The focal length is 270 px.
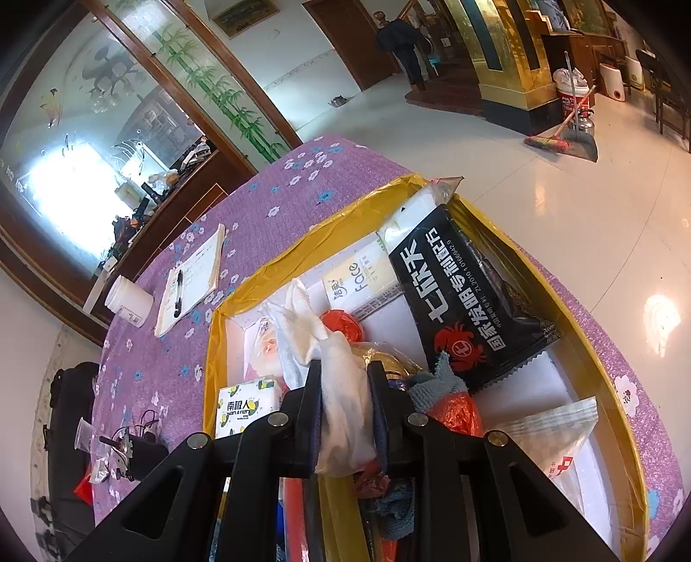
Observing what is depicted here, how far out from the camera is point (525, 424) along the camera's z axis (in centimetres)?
9.9

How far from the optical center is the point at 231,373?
21.9cm

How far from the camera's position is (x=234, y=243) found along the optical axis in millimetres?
413

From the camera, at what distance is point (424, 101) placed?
2.05 meters

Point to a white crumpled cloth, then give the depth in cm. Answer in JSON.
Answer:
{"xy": [341, 410], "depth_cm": 9.2}

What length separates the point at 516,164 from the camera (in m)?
1.15

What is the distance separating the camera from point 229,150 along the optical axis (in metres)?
0.92

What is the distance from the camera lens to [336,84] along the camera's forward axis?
331.0 cm

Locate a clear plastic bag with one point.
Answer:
(557, 436)

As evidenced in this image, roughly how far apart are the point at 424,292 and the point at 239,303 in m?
0.18

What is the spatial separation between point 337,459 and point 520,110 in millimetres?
2058

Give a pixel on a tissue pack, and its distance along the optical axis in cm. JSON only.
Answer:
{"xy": [246, 408], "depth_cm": 14.2}

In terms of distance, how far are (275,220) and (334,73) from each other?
4.52m

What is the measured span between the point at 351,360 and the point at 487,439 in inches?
2.47

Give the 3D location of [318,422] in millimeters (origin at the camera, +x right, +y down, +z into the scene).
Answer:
(-7, 41, 80)

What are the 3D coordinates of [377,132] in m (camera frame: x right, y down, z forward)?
(0.348, -1.593, 2.179)

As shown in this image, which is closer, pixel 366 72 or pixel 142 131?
pixel 142 131

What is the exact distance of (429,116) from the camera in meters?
1.92

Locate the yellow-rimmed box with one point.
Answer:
[613,415]

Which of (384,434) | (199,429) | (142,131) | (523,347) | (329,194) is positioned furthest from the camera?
(142,131)

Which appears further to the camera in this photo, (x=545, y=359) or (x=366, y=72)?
(x=366, y=72)

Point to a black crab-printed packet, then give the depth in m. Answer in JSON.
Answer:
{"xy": [475, 302], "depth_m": 0.111}
